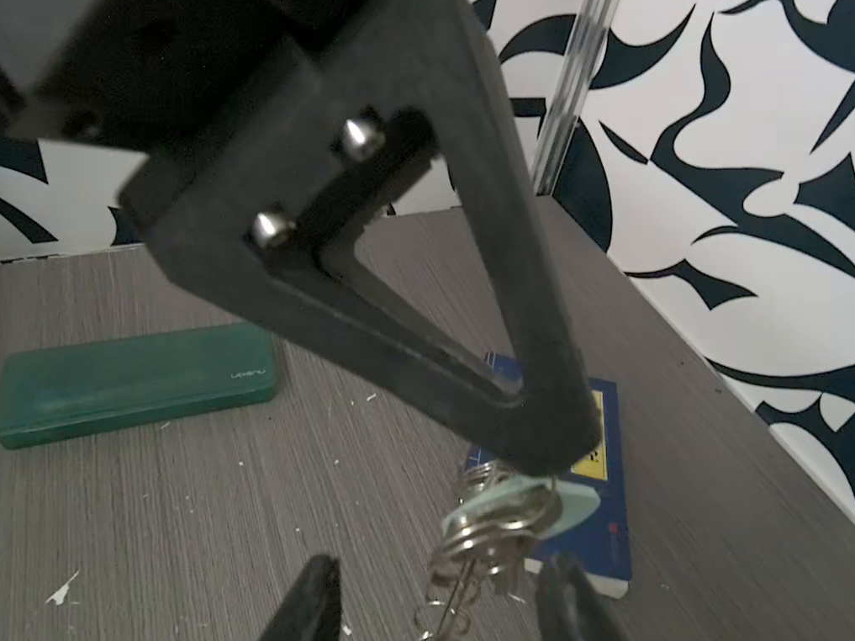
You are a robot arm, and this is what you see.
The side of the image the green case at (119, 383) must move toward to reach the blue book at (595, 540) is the right.
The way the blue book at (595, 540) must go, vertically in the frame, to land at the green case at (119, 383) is up.
